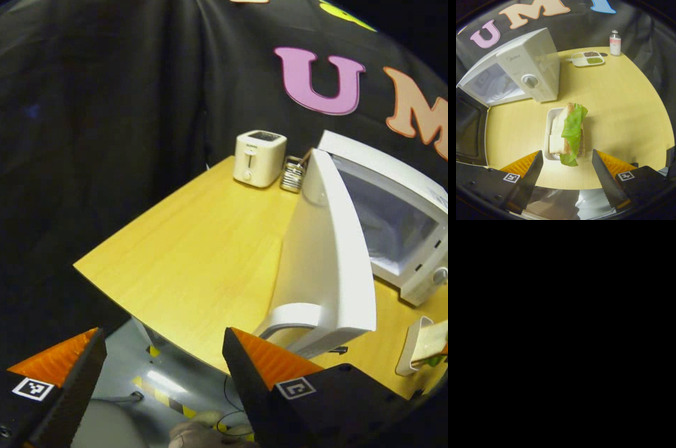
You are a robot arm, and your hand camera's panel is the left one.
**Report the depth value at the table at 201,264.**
42.5 cm

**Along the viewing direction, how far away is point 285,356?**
10.4 cm

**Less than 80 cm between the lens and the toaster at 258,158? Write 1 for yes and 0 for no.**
1

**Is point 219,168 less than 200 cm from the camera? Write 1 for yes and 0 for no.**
1

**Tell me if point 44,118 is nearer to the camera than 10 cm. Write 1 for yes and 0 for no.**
0

